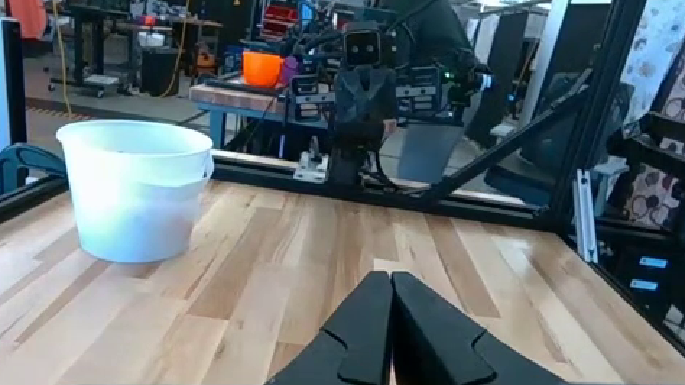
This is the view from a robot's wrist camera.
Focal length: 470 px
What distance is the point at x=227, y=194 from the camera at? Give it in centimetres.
69.8 centimetres
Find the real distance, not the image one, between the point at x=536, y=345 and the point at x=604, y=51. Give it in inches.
18.7 inches
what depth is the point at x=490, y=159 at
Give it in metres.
0.737 metres
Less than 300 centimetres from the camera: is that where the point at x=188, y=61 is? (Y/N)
N
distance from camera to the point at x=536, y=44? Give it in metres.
4.398 metres
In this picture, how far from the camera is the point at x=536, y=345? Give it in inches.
17.2 inches
